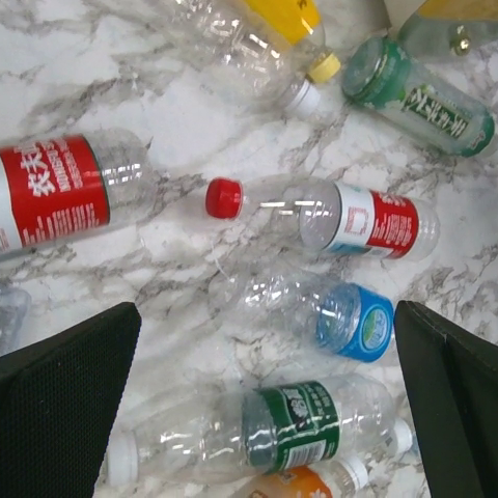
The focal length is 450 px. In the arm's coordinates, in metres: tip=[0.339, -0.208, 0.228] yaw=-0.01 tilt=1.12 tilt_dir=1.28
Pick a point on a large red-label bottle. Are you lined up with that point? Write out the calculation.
Large red-label bottle: pixel (15, 198)
Going straight down, the gripper lands at: (127, 320)
Offset right in the image ~ -0.078 m
Offset up in the image ~ 0.066 m
Image right, in the arm's axes = (cos(yaw), sin(yaw)) = (cos(-0.01), sin(-0.01)) = (1.000, -0.010)
Image up, in the arm's axes = (-sin(yaw), cos(yaw)) = (0.010, 1.000)
Move = offset right * image right + offset up * image up = -0.078 * (1.000, -0.010) + 0.066 * (0.010, 1.000) = (-0.077, 0.067) m
New position = tip + move = (0.339, -0.208) + (-0.077, 0.067) = (0.262, -0.141) m
Distance to move = sqrt((-0.077)**2 + 0.067**2) = 0.102 m
Lined up (within 0.02 m)? 0.102 >= 0.02, so no
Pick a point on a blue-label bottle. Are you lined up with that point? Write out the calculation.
Blue-label bottle: pixel (347, 316)
Going straight down, the gripper lands at: (127, 320)
Offset right in the image ~ 0.165 m
Offset up in the image ~ 0.004 m
Image right, in the arm's axes = (cos(yaw), sin(yaw)) = (cos(-0.01), sin(-0.01)) = (1.000, -0.010)
Image up, in the arm's axes = (-sin(yaw), cos(yaw)) = (0.010, 1.000)
Move = offset right * image right + offset up * image up = 0.165 * (1.000, -0.010) + 0.004 * (0.010, 1.000) = (0.165, 0.002) m
New position = tip + move = (0.339, -0.208) + (0.165, 0.002) = (0.504, -0.206) m
Distance to move = sqrt(0.165**2 + 0.002**2) = 0.165 m
Lined up (within 0.02 m)? 0.165 >= 0.02, so no
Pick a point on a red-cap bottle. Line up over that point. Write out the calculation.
Red-cap bottle: pixel (331, 217)
Going straight down, the gripper lands at: (127, 320)
Offset right in the image ~ 0.148 m
Offset up in the image ~ 0.086 m
Image right, in the arm's axes = (cos(yaw), sin(yaw)) = (cos(-0.01), sin(-0.01)) = (1.000, -0.010)
Image up, in the arm's axes = (-sin(yaw), cos(yaw)) = (0.010, 1.000)
Move = offset right * image right + offset up * image up = 0.148 * (1.000, -0.010) + 0.086 * (0.010, 1.000) = (0.149, 0.085) m
New position = tip + move = (0.339, -0.208) + (0.149, 0.085) = (0.488, -0.123) m
Distance to move = sqrt(0.149**2 + 0.085**2) = 0.172 m
Lined up before moving (within 0.02 m)? 0.172 >= 0.02, so no
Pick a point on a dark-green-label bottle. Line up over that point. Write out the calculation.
Dark-green-label bottle: pixel (283, 425)
Going straight down, the gripper lands at: (127, 320)
Offset right in the image ~ 0.101 m
Offset up in the image ~ -0.075 m
Image right, in the arm's axes = (cos(yaw), sin(yaw)) = (cos(-0.01), sin(-0.01)) = (1.000, -0.010)
Image up, in the arm's axes = (-sin(yaw), cos(yaw)) = (0.010, 1.000)
Move = offset right * image right + offset up * image up = 0.101 * (1.000, -0.010) + (-0.075) * (0.010, 1.000) = (0.100, -0.076) m
New position = tip + move = (0.339, -0.208) + (0.100, -0.076) = (0.439, -0.284) m
Distance to move = sqrt(0.100**2 + (-0.076)**2) = 0.126 m
Lined up before moving (within 0.02 m)? 0.126 >= 0.02, so no
